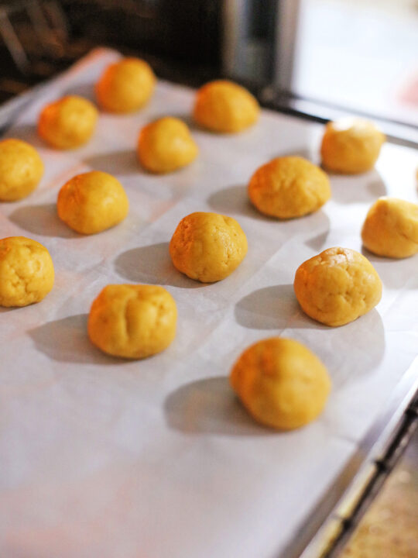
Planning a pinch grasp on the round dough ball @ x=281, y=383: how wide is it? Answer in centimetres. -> That'd be about 3.4 centimeters.
